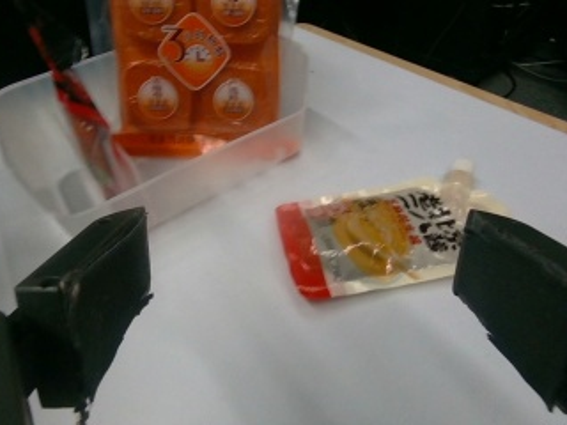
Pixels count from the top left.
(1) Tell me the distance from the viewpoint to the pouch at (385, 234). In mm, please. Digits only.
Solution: 267
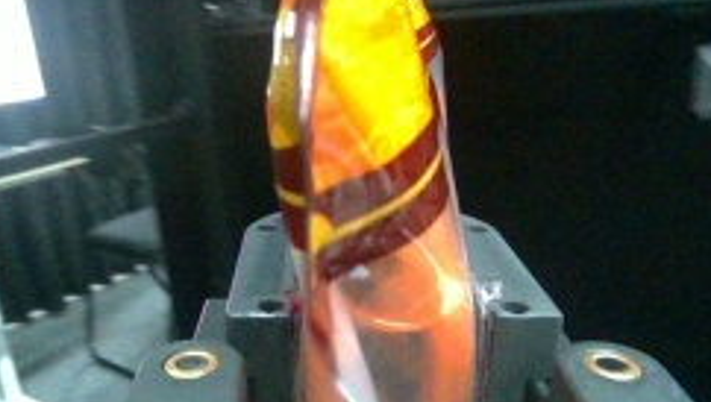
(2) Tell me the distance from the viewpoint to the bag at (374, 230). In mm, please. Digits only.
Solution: 72
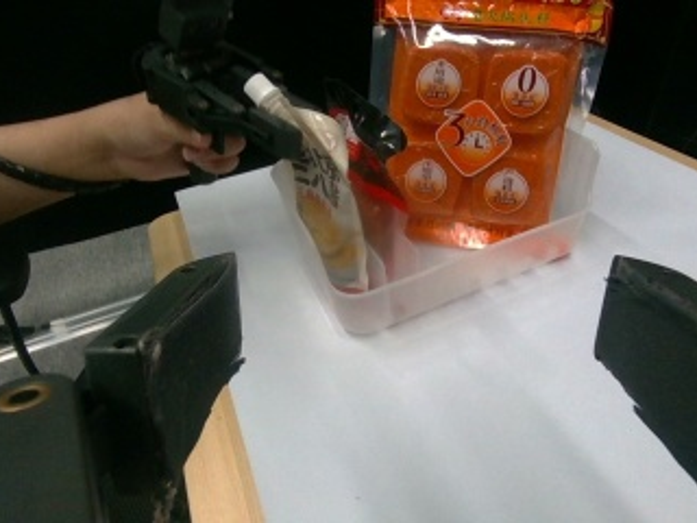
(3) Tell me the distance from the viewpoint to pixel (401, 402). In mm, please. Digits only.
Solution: 308
